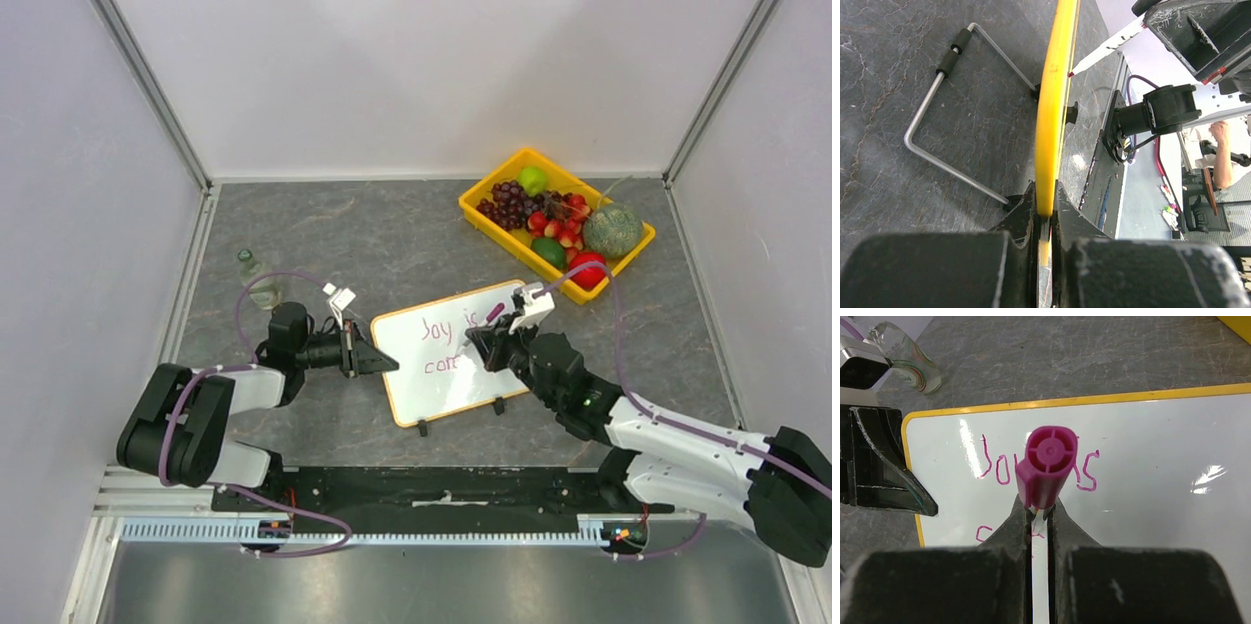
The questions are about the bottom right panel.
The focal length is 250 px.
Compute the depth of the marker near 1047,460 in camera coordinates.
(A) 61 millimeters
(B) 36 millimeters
(A)
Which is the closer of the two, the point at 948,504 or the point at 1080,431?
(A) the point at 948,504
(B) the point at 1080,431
(B)
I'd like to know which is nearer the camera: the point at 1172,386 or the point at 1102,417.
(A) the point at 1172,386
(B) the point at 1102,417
(B)
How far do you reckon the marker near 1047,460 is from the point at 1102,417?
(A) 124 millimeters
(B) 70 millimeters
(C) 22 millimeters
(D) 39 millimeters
(A)
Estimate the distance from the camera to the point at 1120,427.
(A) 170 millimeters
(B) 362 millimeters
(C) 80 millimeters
(A)
